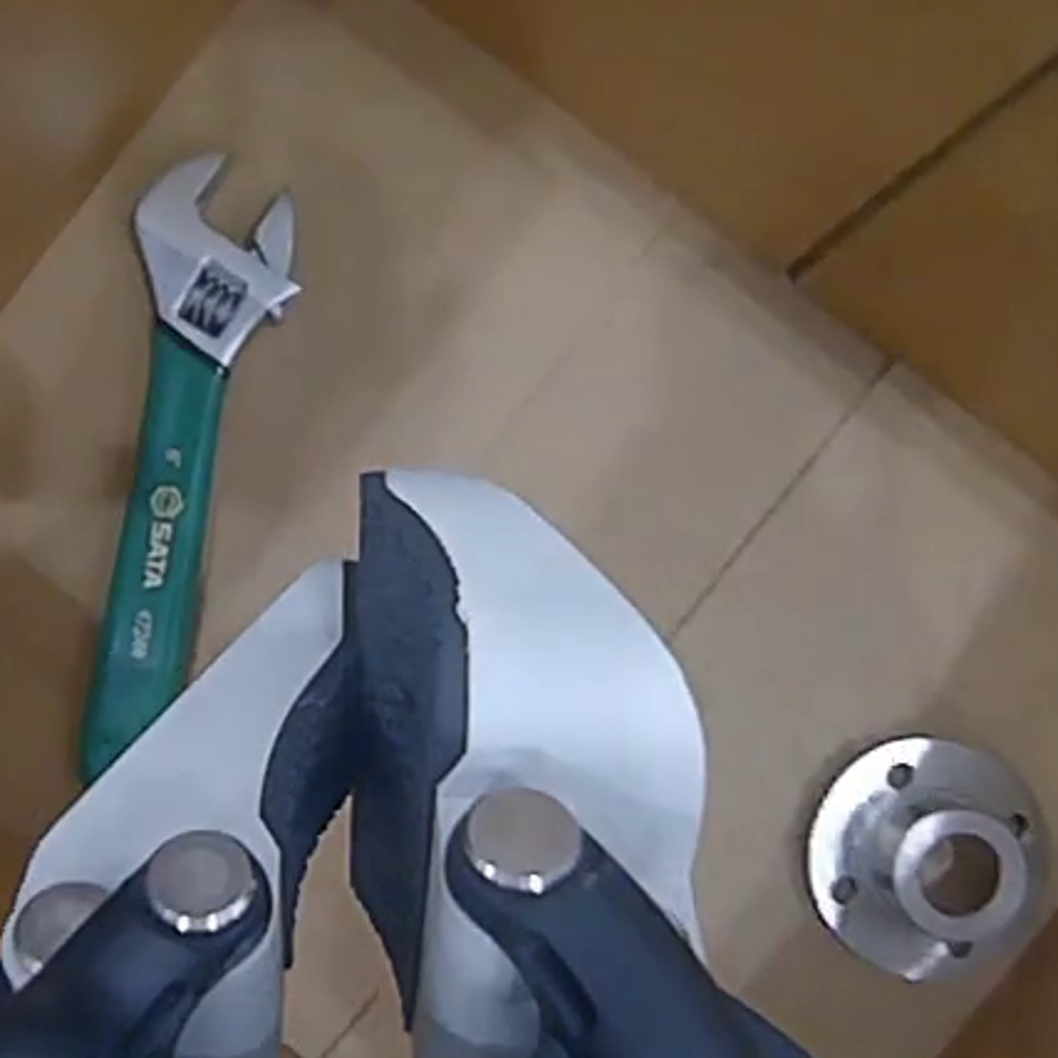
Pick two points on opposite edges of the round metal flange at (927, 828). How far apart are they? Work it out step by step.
Physical size ≈ 5.6 cm
Endpoints: (927, 737), (927, 977)
Size in pixels = 977 - 737 = 240 px
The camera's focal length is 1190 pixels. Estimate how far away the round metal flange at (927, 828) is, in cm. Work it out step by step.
Distance = focal length * physical size / size in pixels = 1190 * 5.6 / 240 = 27.8 cm
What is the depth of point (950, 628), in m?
0.278
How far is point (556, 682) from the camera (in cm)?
10.1
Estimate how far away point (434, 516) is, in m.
0.111
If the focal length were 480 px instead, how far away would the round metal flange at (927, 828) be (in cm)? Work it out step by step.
Distance = focal length * physical size / size in pixels = 480 * 5.6 / 240 = 11.2 cm
